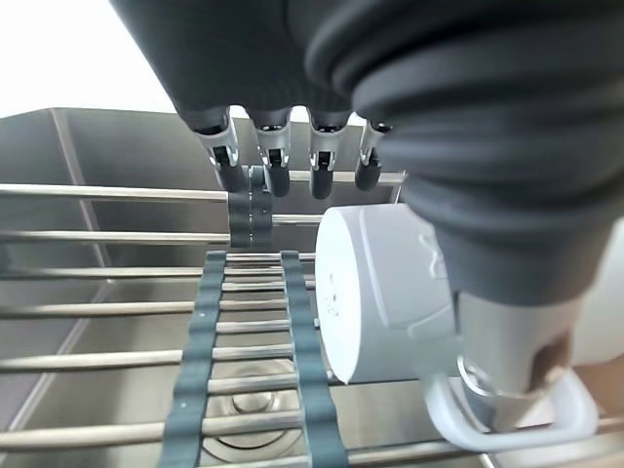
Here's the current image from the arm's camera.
[request] Give the depth of pixel (200, 375) relative to the camera. Round it.
[reply] 0.12 m
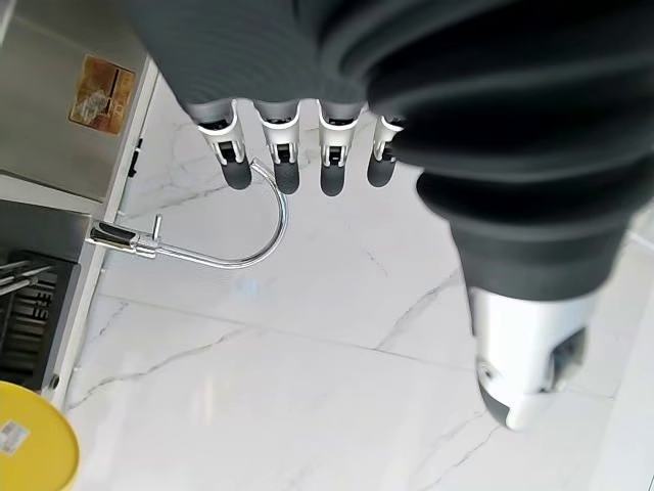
[request] Give the depth of pixel (198, 229) relative to the camera. Round it.
[reply] 0.67 m
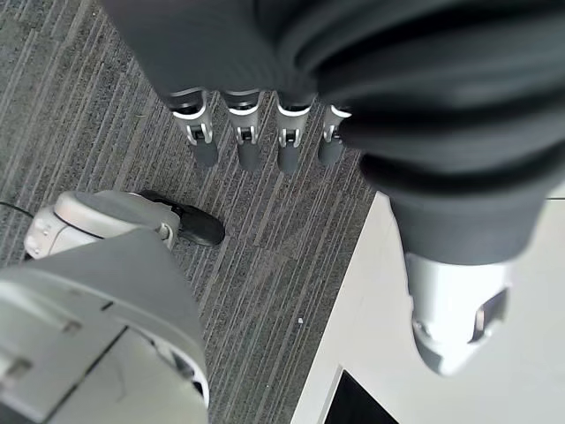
[request] Give the depth of pixel (31, 306) relative to the camera. Round it.
[reply] 0.08 m
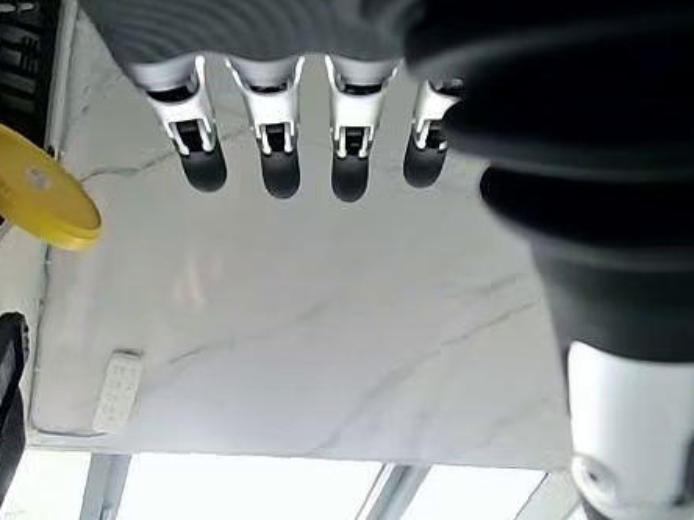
[request] Give the depth of pixel (222, 44) relative to the camera. Round it.
[reply] 0.10 m
